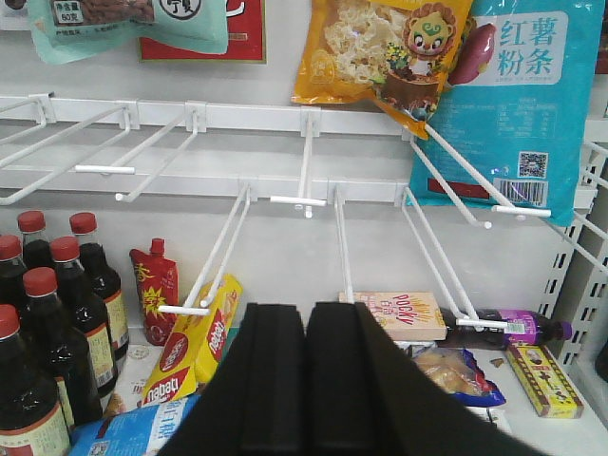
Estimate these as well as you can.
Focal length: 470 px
Q: What depth does the camera see the point at (26, 252) at?
A: 62.0cm
Q: i need the depth for the point at (80, 29)
A: 31.4cm
Q: Camera distance of the point at (589, 364)?
A: 80.2cm
Q: distance the point at (80, 29) and the point at (488, 164)
A: 43.7cm
